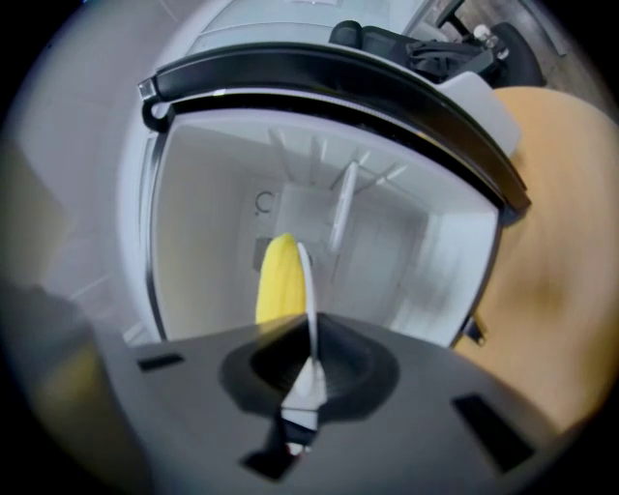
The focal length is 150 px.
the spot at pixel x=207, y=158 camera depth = 0.139 m
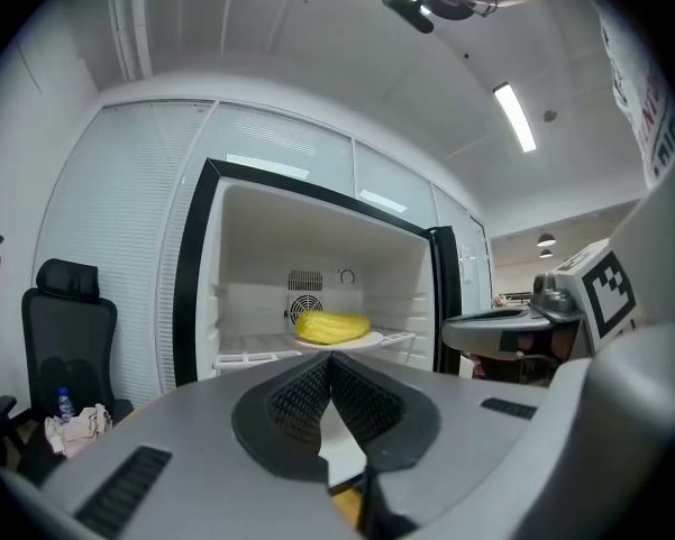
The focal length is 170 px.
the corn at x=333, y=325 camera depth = 0.237 m
